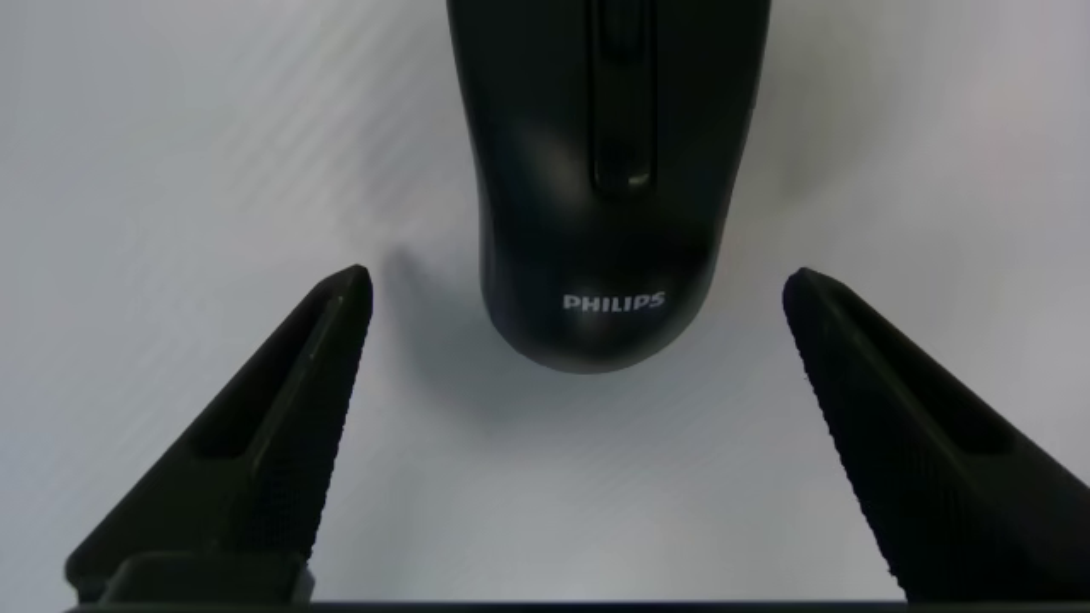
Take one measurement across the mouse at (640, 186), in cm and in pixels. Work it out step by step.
True span ≈ 4.6 cm
Edge pixels: (477, 186), (733, 186)
Span in pixels = 733 - 477 = 256 px
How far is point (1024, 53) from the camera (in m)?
0.13
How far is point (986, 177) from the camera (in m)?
0.14
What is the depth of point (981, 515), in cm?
6.8
